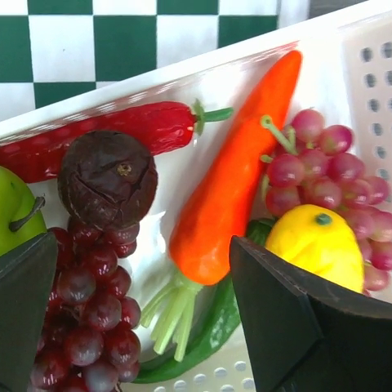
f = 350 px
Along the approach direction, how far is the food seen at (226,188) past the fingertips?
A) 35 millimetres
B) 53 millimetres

B)

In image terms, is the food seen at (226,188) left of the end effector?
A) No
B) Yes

A)

